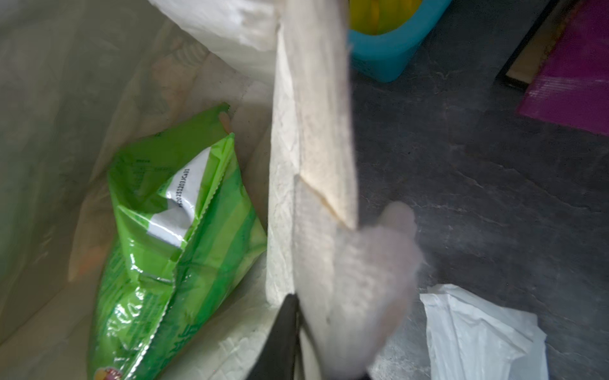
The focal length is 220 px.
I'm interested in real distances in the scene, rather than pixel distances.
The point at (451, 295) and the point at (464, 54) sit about 0.20 meters from each other.
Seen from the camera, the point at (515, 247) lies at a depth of 0.17 meters.
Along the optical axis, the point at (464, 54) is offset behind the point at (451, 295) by 0.05 meters.
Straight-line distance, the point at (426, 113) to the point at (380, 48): 0.11 meters.
